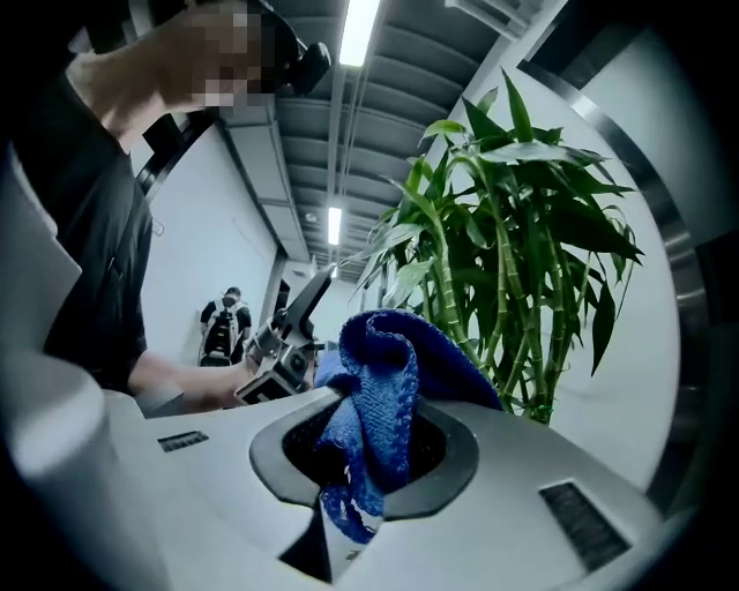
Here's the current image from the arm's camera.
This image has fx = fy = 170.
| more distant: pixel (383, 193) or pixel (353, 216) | Pixel (353, 216) |
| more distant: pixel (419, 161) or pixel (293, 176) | Pixel (293, 176) |
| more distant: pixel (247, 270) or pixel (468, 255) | Pixel (247, 270) |
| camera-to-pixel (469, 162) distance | 0.3 meters |
